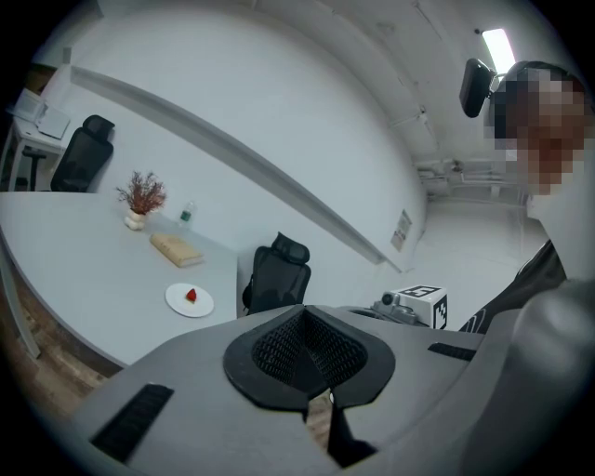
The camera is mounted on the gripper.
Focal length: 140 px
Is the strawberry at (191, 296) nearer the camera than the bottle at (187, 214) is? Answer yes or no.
yes

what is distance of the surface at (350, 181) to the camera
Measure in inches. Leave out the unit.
48.0

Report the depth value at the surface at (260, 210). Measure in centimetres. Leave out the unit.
107.8

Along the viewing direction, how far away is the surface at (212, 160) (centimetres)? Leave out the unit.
85.4

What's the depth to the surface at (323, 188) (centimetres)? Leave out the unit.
111.5

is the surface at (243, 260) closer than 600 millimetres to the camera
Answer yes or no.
no

